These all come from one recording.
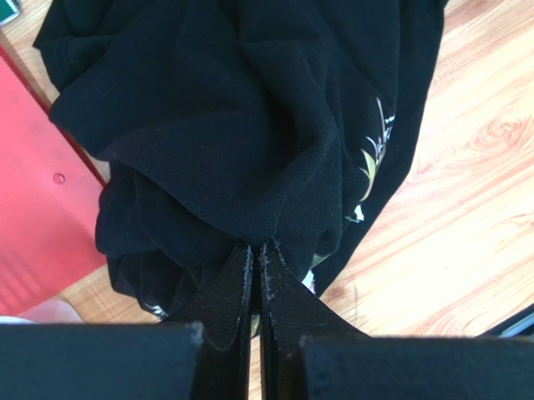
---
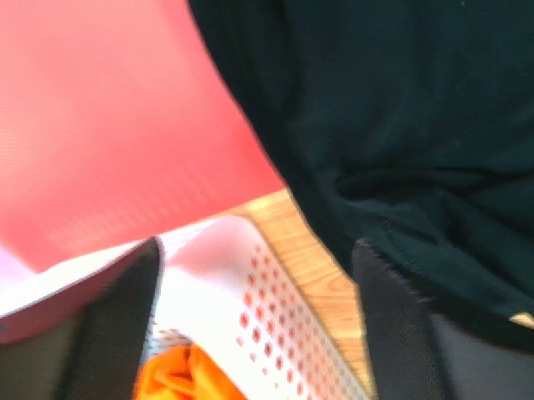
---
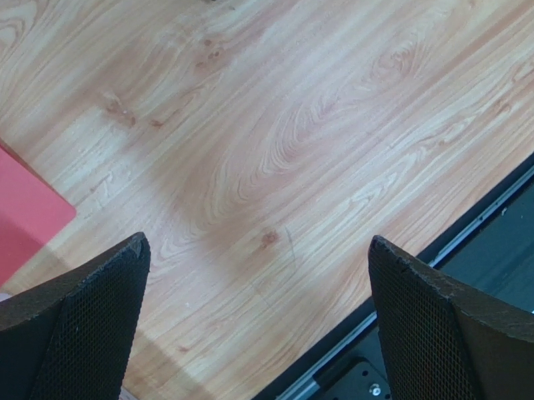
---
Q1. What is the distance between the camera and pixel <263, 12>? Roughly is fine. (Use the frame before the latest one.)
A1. 175 millimetres

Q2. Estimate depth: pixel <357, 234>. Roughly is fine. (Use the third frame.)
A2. 414 millimetres

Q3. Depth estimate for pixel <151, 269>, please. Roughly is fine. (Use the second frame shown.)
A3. 127 millimetres

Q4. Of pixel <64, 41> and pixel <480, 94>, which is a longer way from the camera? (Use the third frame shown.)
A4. Pixel <480, 94>

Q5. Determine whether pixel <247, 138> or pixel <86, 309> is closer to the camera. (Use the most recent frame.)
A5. Pixel <86, 309>

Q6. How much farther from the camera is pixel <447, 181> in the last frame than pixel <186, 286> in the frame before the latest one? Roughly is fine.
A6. 240 millimetres

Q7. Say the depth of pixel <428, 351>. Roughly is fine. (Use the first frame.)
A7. 32 millimetres

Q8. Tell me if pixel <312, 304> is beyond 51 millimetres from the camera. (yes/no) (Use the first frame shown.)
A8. Yes

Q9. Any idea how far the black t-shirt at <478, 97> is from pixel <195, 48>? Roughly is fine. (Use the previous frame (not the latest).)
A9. 123 millimetres

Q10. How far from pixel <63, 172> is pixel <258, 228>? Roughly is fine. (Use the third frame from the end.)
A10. 221 millimetres

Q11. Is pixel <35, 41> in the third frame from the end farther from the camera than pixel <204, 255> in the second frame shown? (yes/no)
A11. Yes

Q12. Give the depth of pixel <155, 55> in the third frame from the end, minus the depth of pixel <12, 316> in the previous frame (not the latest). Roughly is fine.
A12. 158 millimetres

